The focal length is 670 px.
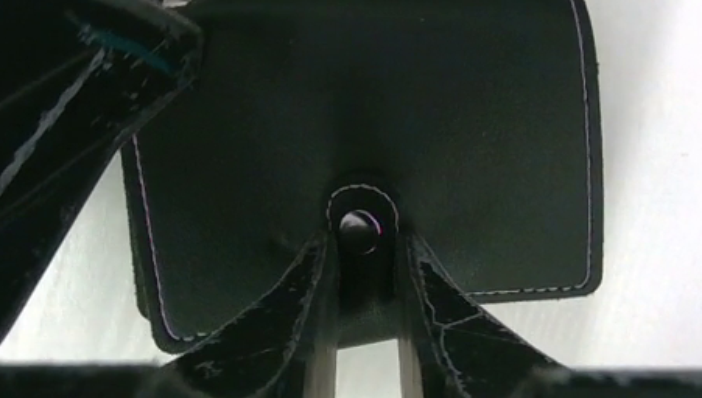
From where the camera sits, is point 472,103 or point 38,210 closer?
point 38,210

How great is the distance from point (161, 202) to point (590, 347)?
121 mm

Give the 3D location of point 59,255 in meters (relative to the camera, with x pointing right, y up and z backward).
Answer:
(-0.067, -0.013, -0.158)

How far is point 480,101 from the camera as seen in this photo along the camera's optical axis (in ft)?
0.474

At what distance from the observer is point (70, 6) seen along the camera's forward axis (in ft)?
0.289

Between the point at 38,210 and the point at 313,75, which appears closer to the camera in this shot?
the point at 38,210

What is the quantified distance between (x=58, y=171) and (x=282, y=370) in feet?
0.177

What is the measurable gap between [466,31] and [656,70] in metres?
0.062

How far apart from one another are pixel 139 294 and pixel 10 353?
0.035 m

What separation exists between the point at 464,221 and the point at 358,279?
0.027m

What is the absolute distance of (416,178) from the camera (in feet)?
0.483

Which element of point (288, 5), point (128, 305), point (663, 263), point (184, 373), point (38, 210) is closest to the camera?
point (184, 373)

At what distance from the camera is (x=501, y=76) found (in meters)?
0.144

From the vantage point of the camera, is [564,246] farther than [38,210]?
Yes

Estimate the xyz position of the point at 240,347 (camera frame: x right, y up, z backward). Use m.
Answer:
(-0.014, -0.018, -0.086)

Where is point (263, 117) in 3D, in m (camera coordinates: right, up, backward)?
(-0.018, 0.017, -0.142)

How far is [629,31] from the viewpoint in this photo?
0.168m

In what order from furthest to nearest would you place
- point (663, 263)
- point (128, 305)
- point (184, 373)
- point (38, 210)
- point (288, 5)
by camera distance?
1. point (663, 263)
2. point (128, 305)
3. point (288, 5)
4. point (38, 210)
5. point (184, 373)

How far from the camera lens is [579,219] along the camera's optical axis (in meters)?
0.152

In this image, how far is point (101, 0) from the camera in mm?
94

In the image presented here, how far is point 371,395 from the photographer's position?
0.177 m

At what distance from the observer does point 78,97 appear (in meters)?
0.100
